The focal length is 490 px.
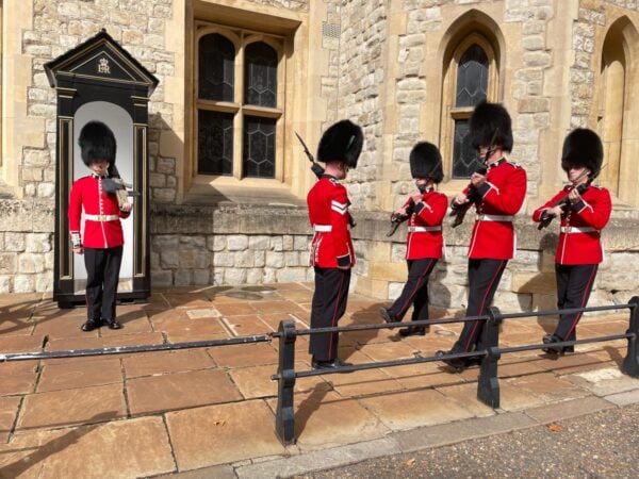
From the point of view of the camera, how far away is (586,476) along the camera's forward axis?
7.34ft

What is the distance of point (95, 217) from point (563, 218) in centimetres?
405

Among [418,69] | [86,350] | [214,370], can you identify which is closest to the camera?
[86,350]

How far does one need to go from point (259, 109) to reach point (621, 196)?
197 inches

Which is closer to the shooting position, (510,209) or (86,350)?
(86,350)

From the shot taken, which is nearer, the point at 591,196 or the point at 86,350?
the point at 86,350

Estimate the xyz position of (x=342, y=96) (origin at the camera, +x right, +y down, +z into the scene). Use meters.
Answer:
(0.34, -2.13, 7.29)

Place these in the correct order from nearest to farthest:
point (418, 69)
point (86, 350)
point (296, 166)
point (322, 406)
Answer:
point (86, 350) < point (322, 406) < point (418, 69) < point (296, 166)

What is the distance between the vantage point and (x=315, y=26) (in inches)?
282

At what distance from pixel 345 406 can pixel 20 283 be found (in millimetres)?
4690

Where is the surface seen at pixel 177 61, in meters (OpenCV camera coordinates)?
(-1.84, -2.31, 6.34)

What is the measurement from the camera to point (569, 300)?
4.02m

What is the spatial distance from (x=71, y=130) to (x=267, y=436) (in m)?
4.00

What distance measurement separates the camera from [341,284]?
336 centimetres

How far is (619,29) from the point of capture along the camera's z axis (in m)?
5.83

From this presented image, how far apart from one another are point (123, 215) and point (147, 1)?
329cm

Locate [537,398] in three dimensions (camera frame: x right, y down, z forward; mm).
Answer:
(1371, 1002, 3082)

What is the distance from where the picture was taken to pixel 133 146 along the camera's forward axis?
17.4 feet

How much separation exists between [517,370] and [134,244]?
4.01 m

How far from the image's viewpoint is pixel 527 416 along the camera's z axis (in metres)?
2.82

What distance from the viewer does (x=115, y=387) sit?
3037 mm

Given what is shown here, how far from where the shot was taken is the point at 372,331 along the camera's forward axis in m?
4.57

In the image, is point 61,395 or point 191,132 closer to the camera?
point 61,395
